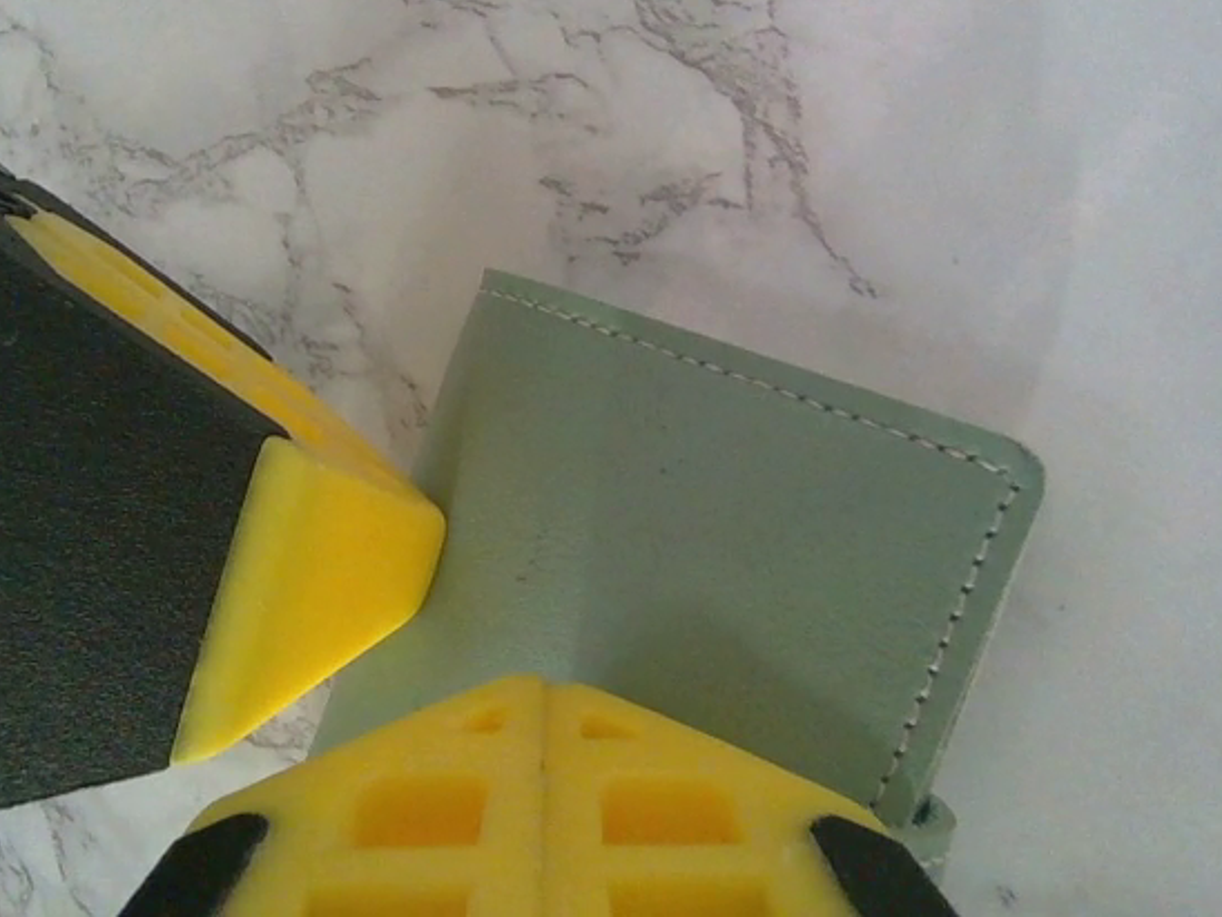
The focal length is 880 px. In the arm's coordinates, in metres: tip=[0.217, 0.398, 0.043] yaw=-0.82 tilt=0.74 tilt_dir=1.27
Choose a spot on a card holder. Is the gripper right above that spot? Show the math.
Card holder: at (739, 516)
Spot straight below the gripper: (633, 692)
Offset right in the image ≈ 0.020 m
Offset up in the image ≈ 0.022 m
Image right, in the arm's axes = (cos(yaw), sin(yaw)) = (cos(-0.82), sin(-0.82)) = (0.682, -0.731)
Image up, in the arm's axes = (-sin(yaw), cos(yaw)) = (0.731, 0.682)
Move = offset right × image right + offset up × image up = 0.020 × (0.682, -0.731) + 0.022 × (0.731, 0.682) = (0.030, 0.000) m
New position = tip + move = (0.217, 0.398) + (0.030, 0.000) = (0.247, 0.398) m
Length of the move = √(0.030² + 0.000²) = 0.030 m
Lined up (within 0.02 m)? 0.030 ≥ 0.02, so no
